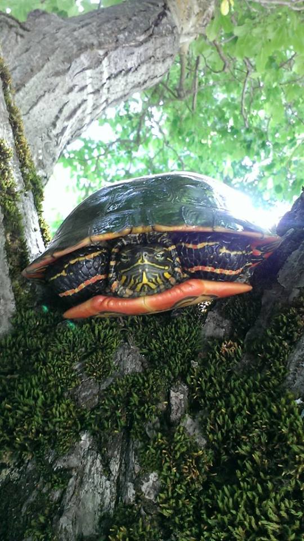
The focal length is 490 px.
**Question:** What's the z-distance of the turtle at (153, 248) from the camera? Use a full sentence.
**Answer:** Measured from the camera, the turtle at (153, 248) is 0.218 m away.

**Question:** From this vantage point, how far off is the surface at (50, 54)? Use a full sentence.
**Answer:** The camera sees the surface at (50, 54) at a depth of 0.269 m.

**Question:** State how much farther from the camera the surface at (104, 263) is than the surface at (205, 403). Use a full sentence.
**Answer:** The front-to-back separation from the surface at (205, 403) back to the surface at (104, 263) is 0.048 m.

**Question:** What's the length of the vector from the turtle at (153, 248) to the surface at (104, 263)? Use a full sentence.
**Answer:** The segment joining the turtle at (153, 248) and the surface at (104, 263) has a length of 0.023 m.

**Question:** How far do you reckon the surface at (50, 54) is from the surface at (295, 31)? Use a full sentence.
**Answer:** The real-world distance between the surface at (50, 54) and the surface at (295, 31) is approximately 0.151 m.

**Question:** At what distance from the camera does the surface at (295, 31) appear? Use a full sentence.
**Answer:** The z-distance from the camera to the surface at (295, 31) is 0.304 m.

